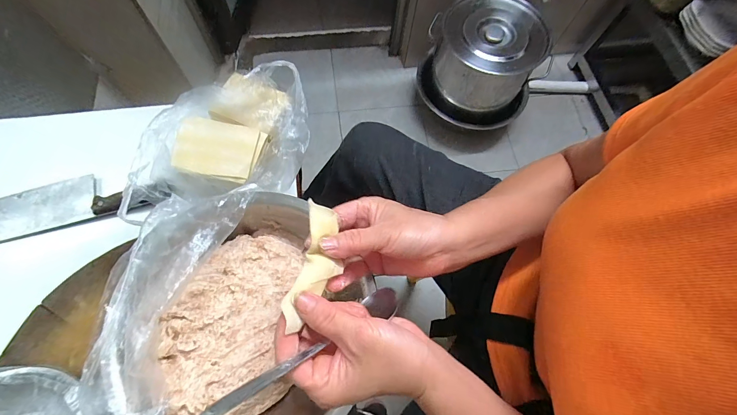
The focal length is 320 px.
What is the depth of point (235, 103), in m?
0.436
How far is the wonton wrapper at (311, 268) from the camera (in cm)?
26.1
